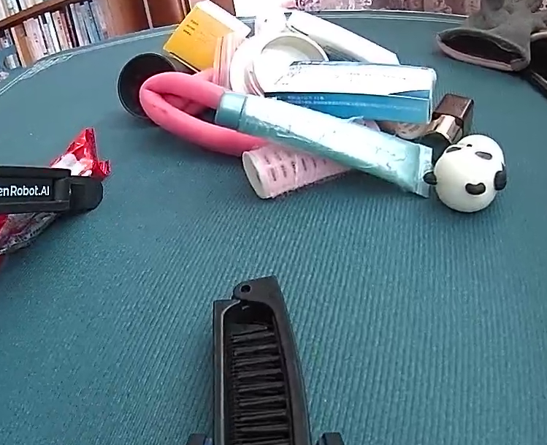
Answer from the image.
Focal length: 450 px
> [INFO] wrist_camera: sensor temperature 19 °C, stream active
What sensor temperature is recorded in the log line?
19 °C
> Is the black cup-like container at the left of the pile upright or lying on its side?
It is lying on its side.
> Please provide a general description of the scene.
A pile of assorted small items, including boxes, a tube and a pink looped object, rests on a surface covered with dark teal fabric. A black object with rows of bristles is in the foreground, and a shiny red package lies at the left. Books on a shelf are visible in the background.
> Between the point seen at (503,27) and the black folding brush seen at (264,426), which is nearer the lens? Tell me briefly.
The nearer one is the black folding brush.
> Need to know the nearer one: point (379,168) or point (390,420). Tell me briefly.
Point (390,420) is closest.
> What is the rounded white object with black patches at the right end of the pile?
A panda figurine
